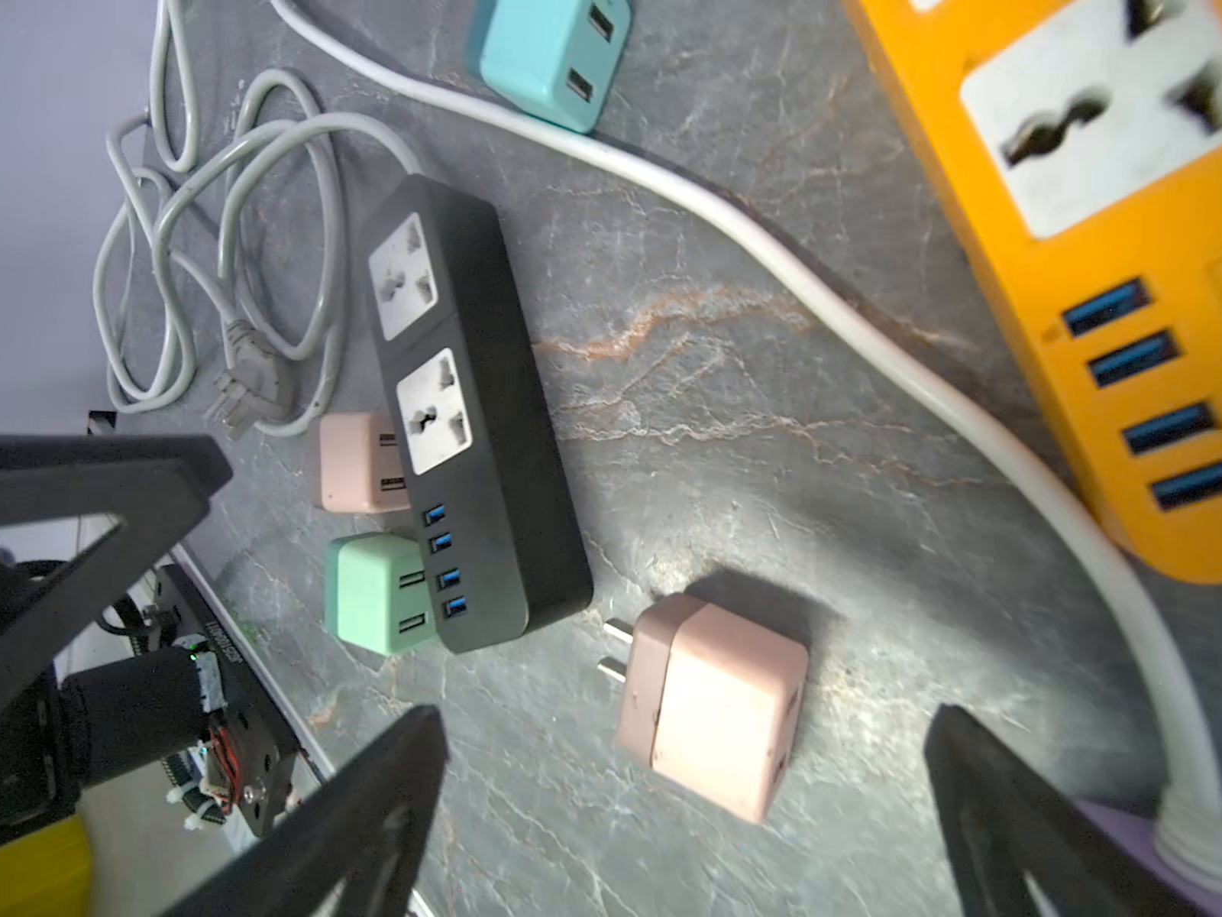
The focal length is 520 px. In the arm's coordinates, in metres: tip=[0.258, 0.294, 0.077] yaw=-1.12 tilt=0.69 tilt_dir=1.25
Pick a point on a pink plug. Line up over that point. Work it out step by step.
Pink plug: pixel (716, 708)
Where the gripper would land: (768, 645)
Offset right in the picture: about -0.011 m
Offset up in the picture: about -0.015 m
Picture right, in the arm's axes = (cos(yaw), sin(yaw)) = (cos(-1.12), sin(-1.12)) = (0.436, -0.900)
Picture up, in the arm's axes = (-sin(yaw), cos(yaw)) = (0.900, 0.436)
Move = offset right * picture right + offset up * picture up = -0.011 * (0.436, -0.900) + (-0.015) * (0.900, 0.436) = (-0.018, 0.003) m
Target = tip + move = (0.258, 0.294) + (-0.018, 0.003) = (0.240, 0.297) m
Length of the move = sqrt((-0.018)^2 + 0.003^2) = 0.018 m
Already lined up (within 0.02 m)? 0.018 < 0.02, so yes
